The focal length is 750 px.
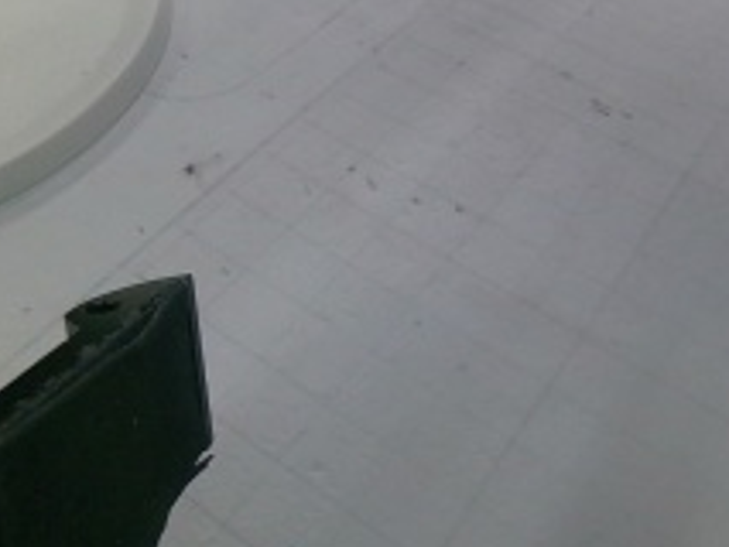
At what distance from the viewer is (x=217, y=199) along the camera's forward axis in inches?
9.81

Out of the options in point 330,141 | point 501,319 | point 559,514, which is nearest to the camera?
point 559,514

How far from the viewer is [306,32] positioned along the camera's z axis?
0.976ft

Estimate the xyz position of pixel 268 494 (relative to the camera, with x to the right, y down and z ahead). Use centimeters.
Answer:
(-2.3, 5.5, 19.3)

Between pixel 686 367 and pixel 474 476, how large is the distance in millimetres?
71

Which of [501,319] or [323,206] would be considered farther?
[323,206]

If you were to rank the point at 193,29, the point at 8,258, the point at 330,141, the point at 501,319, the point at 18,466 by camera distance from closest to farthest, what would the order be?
the point at 18,466
the point at 501,319
the point at 8,258
the point at 330,141
the point at 193,29

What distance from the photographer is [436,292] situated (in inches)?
8.85

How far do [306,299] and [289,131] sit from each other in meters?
0.071

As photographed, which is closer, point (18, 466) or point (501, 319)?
point (18, 466)

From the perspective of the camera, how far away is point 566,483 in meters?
0.188

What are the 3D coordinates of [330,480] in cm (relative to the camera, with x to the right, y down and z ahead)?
(-0.8, 5.3, 19.3)

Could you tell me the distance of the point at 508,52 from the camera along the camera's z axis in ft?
0.944

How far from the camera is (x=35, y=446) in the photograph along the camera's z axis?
0.069 metres

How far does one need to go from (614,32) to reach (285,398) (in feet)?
0.661

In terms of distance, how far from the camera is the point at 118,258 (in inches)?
9.36

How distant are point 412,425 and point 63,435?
136 millimetres

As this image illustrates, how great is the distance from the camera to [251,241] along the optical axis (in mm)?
239

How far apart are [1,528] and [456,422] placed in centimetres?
14.8

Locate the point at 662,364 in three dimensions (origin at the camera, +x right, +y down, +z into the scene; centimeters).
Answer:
(8.7, 2.7, 20.6)

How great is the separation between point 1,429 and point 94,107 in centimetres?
21.6

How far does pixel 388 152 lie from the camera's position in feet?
0.850

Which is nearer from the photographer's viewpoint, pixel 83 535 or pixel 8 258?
pixel 83 535
